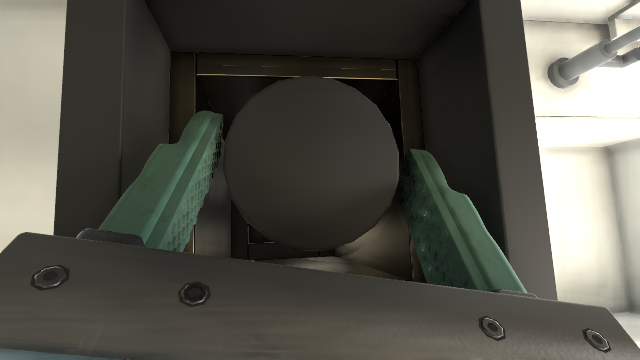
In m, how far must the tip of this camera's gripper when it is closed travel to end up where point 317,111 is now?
0.022

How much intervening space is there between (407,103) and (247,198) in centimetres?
10.4

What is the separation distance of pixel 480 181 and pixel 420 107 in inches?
2.47

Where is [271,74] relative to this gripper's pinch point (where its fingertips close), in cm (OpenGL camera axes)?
(-2.1, 4.0, -2.9)

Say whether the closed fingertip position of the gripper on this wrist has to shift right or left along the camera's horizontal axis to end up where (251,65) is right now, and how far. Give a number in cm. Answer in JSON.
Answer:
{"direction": "left", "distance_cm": 3.1}

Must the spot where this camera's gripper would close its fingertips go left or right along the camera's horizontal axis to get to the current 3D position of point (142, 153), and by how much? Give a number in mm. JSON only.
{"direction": "left", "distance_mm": 61}

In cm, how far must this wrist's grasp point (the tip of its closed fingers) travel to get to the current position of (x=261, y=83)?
5.8

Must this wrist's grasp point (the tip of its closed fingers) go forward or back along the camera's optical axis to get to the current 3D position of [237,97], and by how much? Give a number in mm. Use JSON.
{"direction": "forward", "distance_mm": 53}

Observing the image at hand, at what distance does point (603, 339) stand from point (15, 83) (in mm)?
616

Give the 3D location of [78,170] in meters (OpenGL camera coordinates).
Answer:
(-0.072, 0.003, -0.110)

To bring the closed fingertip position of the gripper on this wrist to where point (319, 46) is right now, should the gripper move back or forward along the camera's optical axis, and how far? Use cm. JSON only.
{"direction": "forward", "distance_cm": 2.5}

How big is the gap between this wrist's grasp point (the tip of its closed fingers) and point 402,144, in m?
0.056

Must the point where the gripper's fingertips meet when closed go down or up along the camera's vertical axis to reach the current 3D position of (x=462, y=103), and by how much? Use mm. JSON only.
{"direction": "up", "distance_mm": 20}

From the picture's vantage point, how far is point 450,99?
0.533ft

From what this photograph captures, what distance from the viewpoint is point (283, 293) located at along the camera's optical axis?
61mm

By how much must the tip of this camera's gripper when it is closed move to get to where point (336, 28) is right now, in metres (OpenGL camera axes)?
(0.009, 0.055, -0.010)

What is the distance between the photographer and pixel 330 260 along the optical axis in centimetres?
31.5

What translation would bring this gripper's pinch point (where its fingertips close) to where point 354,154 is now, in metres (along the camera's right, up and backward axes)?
(0.015, -0.002, 0.018)

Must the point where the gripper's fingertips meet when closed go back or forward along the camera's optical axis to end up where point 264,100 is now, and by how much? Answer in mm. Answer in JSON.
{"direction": "back", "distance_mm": 20}

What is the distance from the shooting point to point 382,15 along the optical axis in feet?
0.504
